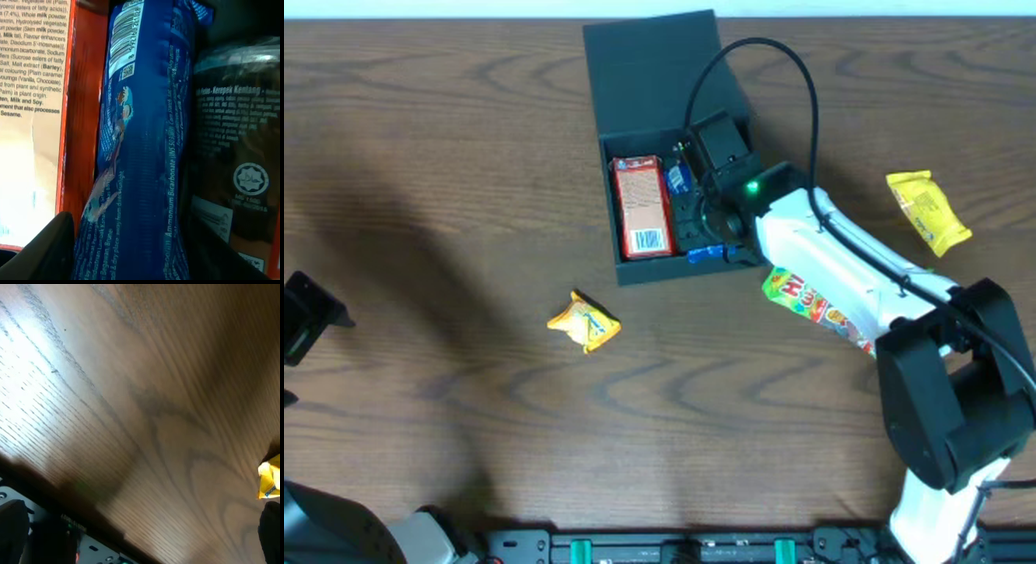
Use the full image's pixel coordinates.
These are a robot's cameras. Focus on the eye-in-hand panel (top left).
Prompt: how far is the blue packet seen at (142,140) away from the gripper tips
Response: 3.7 centimetres

